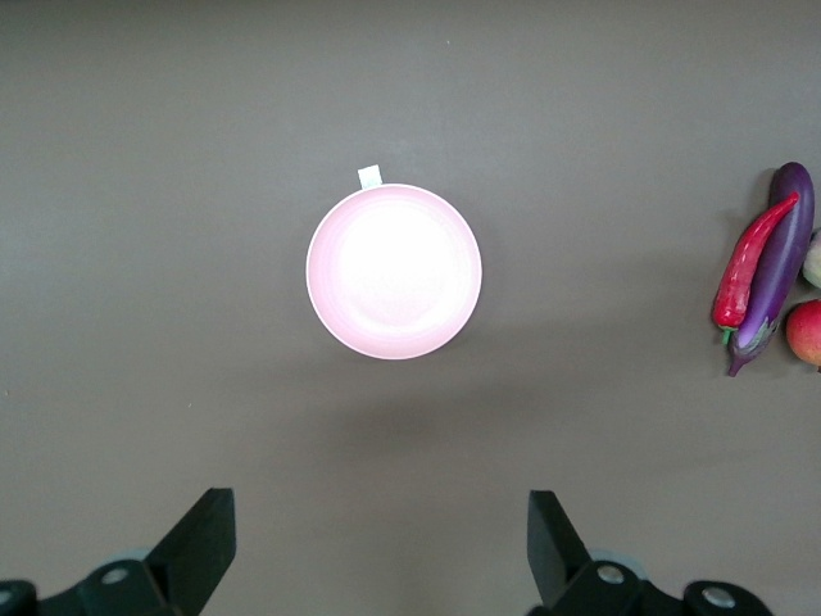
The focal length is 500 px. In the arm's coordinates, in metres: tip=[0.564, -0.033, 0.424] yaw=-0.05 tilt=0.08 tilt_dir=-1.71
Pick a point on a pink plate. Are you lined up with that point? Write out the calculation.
Pink plate: pixel (394, 262)
Going straight down, the gripper lands at: (408, 305)
Error right in the picture ≈ -0.015 m
Error up in the picture ≈ 0.050 m
Picture right, in the arm's axes = (cos(yaw), sin(yaw)) = (cos(-0.05), sin(-0.05)) = (0.999, -0.050)
Picture up, in the arm's axes = (-sin(yaw), cos(yaw)) = (0.050, 0.999)
Move = error right · picture right + error up · picture up = -0.015 · (0.999, -0.050) + 0.050 · (0.050, 0.999) = (-0.012, 0.051) m
New position = tip + move = (0.564, -0.033) + (-0.012, 0.051) = (0.552, 0.018) m
Length of the move = √((-0.012)² + 0.051²) = 0.052 m
Lined up (within 0.02 m)? 0.052 ≥ 0.02, so no
